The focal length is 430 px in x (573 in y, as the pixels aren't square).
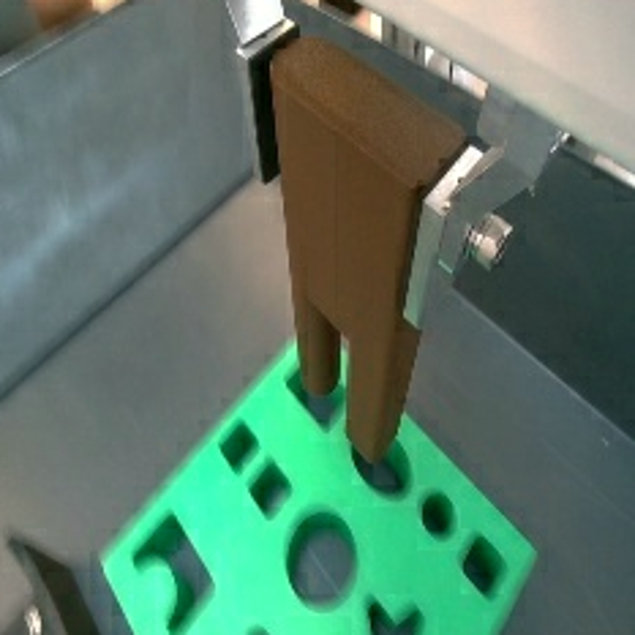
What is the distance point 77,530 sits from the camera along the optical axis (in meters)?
0.385

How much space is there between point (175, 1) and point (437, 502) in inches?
18.23

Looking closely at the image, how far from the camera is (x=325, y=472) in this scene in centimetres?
34.1

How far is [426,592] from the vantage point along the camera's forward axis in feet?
0.980

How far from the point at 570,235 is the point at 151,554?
1.291ft

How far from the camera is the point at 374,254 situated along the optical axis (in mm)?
134

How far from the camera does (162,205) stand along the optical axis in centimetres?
52.2

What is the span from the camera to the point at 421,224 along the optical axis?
0.115 metres

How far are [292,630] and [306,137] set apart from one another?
261 mm

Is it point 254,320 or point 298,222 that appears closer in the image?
point 298,222

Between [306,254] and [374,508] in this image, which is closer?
[306,254]

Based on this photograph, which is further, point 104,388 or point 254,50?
point 104,388

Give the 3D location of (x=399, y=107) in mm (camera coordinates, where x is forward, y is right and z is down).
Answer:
(121, 23, -45)

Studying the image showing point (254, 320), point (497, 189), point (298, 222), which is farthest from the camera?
point (254, 320)

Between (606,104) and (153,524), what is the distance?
1.157 ft

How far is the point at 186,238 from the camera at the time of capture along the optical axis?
0.533 metres

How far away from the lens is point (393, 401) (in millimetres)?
190

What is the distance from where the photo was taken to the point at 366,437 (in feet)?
0.690

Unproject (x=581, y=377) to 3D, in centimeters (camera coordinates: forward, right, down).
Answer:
(39.5, 24.9, 4.2)

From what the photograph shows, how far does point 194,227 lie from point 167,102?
115 millimetres

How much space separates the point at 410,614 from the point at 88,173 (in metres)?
0.454

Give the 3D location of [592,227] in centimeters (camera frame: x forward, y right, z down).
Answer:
(32.9, 21.7, -5.3)

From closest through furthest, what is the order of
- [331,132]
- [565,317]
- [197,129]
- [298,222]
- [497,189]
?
[497,189] → [331,132] → [298,222] → [565,317] → [197,129]
